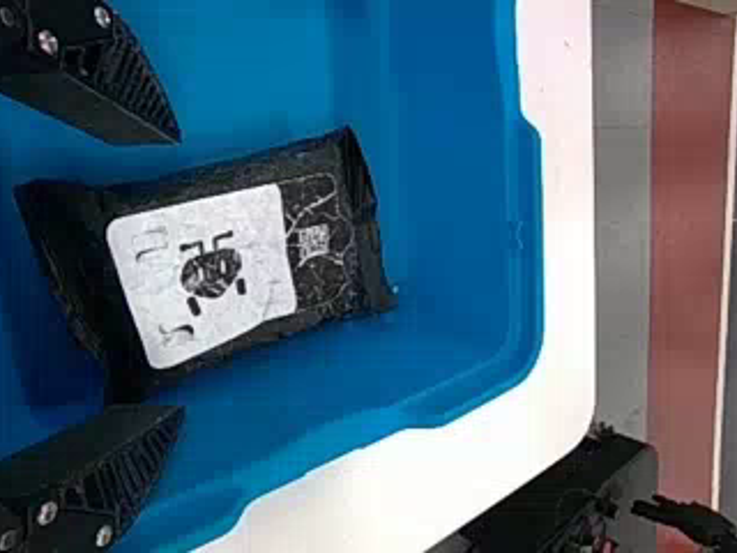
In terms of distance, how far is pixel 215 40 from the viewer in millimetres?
217

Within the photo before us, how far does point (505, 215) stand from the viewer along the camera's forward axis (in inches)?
9.32

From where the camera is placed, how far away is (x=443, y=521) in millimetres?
339

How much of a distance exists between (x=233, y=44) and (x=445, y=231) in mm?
134

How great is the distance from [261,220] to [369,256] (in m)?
0.059

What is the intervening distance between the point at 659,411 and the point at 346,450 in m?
2.672

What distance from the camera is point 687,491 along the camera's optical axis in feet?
8.960

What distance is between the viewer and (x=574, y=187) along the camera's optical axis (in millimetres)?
396

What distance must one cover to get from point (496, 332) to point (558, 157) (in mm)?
194

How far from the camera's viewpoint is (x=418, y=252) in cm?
27.0

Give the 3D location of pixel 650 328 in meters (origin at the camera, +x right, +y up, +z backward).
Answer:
(1.257, -0.231, -2.241)

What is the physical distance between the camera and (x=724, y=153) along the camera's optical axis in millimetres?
2538

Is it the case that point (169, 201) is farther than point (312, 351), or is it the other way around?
point (312, 351)

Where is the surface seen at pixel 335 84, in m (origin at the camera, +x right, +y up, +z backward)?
(-0.017, 0.100, -0.258)

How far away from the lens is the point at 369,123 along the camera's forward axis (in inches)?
10.40

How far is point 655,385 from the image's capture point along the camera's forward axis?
7.674 feet

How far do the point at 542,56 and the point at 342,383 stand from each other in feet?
0.918

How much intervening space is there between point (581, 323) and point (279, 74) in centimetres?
31.8

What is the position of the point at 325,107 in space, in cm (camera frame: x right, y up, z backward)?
(-2.2, 8.7, -25.6)

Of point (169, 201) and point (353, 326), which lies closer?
point (169, 201)

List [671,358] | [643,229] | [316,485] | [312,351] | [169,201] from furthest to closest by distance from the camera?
[671,358] → [643,229] → [316,485] → [312,351] → [169,201]

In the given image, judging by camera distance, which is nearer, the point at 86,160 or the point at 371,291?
the point at 86,160

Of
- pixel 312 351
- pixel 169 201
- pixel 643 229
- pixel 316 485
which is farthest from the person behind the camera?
pixel 643 229
